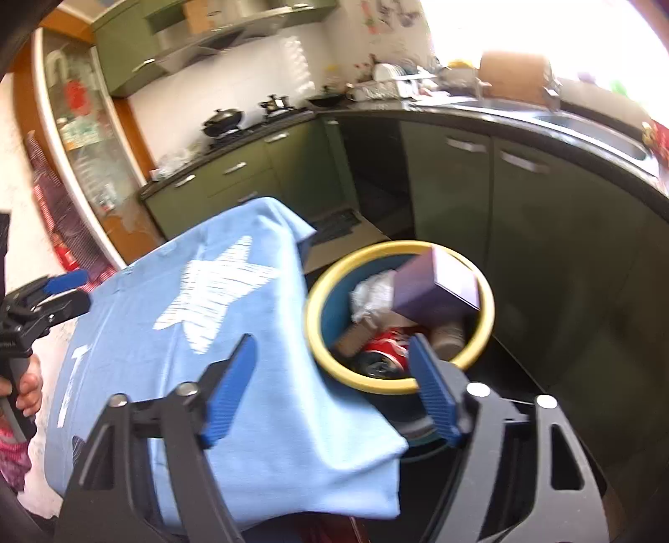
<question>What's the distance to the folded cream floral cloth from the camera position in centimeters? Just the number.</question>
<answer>No folded cream floral cloth in view</answer>
<question>Point to a yellow-rimmed bin, then give the depth in centimeters.</question>
<answer>x=317, y=334, 30.3 cm</answer>
<question>Which is at a greater distance from the camera, the white star or the spot at x=149, y=183?</question>
<answer>spot at x=149, y=183</answer>
<question>between the purple box and the spot at x=525, y=326 which is further from camera</question>
<answer>spot at x=525, y=326</answer>
<question>The red can is how far from the camera in centimeters? Just the number.</question>
<answer>28.6</answer>
